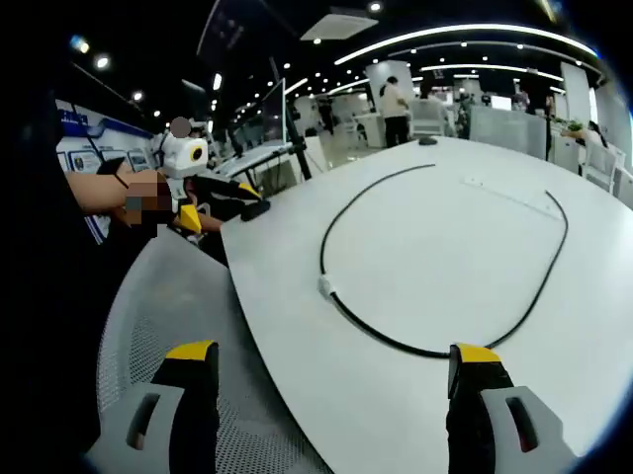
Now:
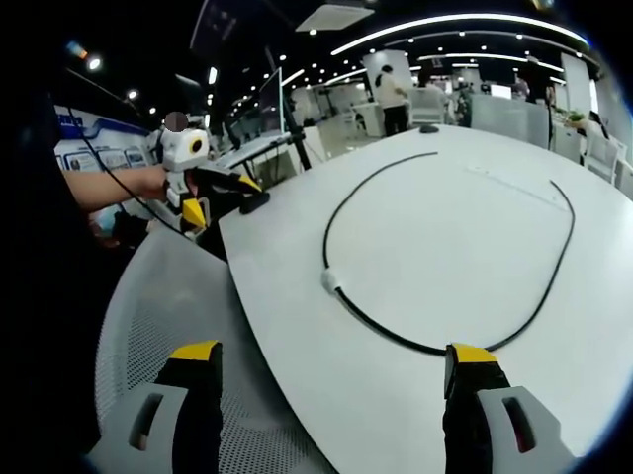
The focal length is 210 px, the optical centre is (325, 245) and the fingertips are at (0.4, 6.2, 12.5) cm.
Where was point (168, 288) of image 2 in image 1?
[170, 291]
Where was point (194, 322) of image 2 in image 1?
[194, 324]
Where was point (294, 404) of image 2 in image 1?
[291, 406]
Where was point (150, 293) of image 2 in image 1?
[152, 295]
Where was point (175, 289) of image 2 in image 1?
[177, 292]
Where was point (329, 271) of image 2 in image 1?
[325, 276]
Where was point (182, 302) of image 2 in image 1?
[183, 305]
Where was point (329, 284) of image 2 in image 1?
[325, 289]
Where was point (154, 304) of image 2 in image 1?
[156, 306]
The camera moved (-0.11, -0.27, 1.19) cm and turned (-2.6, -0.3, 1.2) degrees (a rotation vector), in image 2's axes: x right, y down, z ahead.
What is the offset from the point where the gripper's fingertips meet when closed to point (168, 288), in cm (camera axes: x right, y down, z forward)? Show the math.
Same point in image 1: (170, 291)
Lens distortion: too large to triangulate
Depth ≈ 23.3 cm
Right of the camera ≈ -22.5 cm
Down from the camera ≈ 6.2 cm
From the fingertips = (right, down, depth) - fingertips = (-22.5, 6.2, 23.3) - (0.4, 6.2, 12.5) = (-22.9, 0.0, 10.8) cm
Between the fingers? no
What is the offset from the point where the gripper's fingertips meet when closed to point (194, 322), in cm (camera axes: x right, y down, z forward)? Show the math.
Same point in image 1: (194, 324)
Lens distortion: too large to triangulate
Depth ≈ 22.8 cm
Right of the camera ≈ -17.7 cm
Down from the camera ≈ 10.4 cm
From the fingertips = (right, down, depth) - fingertips = (-17.7, 10.4, 22.8) - (0.4, 6.2, 12.5) = (-18.1, 4.2, 10.3) cm
Between the fingers? no
